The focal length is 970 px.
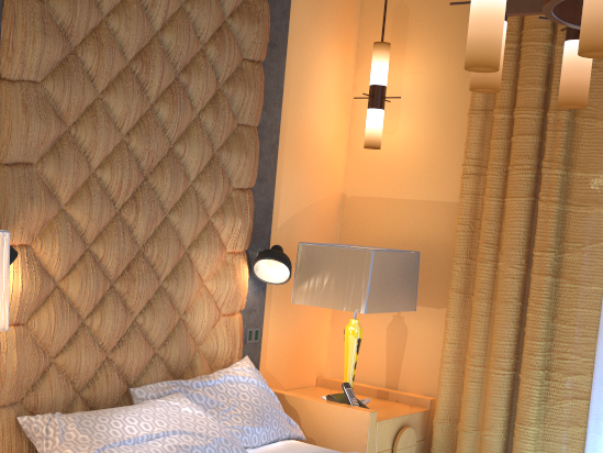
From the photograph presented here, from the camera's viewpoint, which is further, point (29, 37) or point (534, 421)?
point (534, 421)

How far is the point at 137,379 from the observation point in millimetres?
4051

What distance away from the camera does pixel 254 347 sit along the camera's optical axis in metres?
4.75

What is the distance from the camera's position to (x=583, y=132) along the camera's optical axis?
14.8 ft

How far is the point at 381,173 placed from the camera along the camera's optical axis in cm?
527

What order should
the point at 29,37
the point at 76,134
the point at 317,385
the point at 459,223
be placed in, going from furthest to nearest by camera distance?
the point at 317,385, the point at 459,223, the point at 76,134, the point at 29,37

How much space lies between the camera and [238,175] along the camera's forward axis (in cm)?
449

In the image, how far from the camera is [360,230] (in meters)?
5.33

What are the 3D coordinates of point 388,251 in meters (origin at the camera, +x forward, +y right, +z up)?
(4.60, 0.40, -0.12)

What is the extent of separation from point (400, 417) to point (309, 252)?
91cm

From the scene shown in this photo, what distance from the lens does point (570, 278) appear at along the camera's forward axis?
178 inches

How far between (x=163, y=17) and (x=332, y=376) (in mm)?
2294

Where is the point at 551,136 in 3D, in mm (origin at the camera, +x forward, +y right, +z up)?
(4560, 1131, 400)

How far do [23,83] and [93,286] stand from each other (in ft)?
2.71

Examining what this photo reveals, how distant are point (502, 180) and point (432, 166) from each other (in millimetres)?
510

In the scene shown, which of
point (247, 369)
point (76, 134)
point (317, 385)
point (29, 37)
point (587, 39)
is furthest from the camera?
point (317, 385)

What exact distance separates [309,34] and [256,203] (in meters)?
0.96

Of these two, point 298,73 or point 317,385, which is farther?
point 317,385

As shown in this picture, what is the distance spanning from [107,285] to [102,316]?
124 mm

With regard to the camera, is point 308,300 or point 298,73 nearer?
point 308,300

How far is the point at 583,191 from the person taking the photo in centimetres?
451

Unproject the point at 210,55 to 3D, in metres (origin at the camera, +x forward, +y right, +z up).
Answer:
(4.29, -0.40, 0.74)

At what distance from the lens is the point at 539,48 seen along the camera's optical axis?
4597mm
